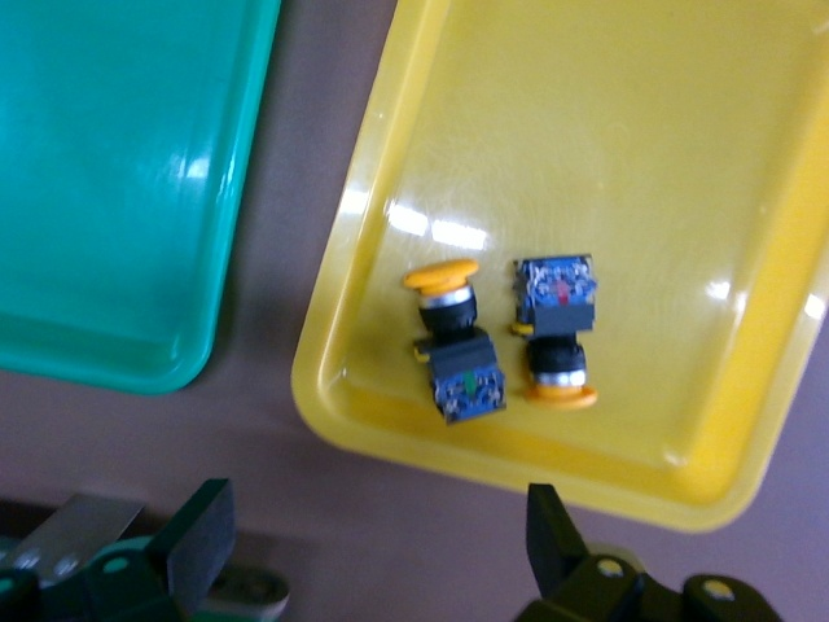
forward gripper travel left to the green tray at pixel (131, 97)	101 mm
gripper lateral delta to the green tray at pixel (131, 97)	left: 130 mm
Image vertical correction to aim the fingers at the green tray at pixel (131, 97)	up
